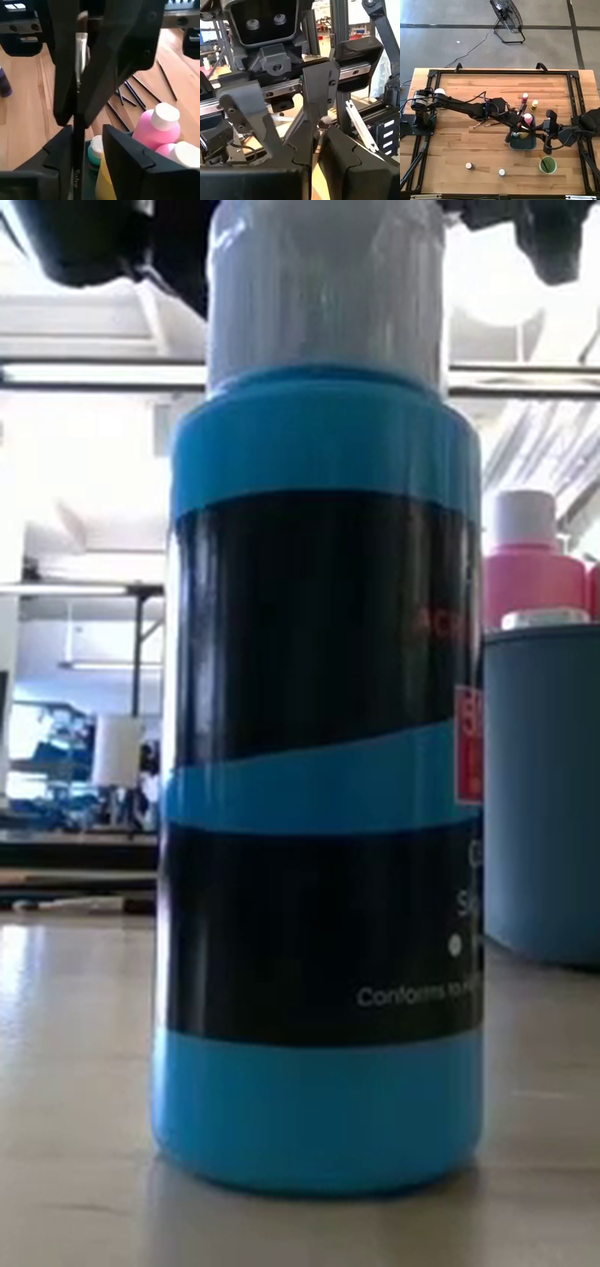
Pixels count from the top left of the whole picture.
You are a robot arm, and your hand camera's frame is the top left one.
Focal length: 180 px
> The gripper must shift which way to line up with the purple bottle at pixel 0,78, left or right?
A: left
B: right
A
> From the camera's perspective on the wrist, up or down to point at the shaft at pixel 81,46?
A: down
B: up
B
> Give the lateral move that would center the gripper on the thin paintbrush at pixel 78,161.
Left by 0.8 cm.
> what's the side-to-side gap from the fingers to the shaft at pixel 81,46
Left by 0.7 cm.
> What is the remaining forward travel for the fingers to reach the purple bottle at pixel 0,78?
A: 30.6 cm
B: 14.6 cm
A
